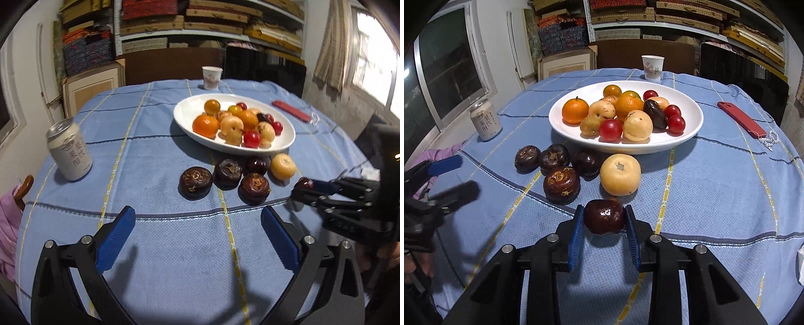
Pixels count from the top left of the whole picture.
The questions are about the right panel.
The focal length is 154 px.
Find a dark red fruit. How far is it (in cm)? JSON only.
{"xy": [604, 217], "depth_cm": 10.4}
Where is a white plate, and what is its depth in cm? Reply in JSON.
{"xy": [684, 140], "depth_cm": 15.4}
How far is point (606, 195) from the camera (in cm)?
16.2
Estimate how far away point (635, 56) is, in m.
0.985
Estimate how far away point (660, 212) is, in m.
0.142
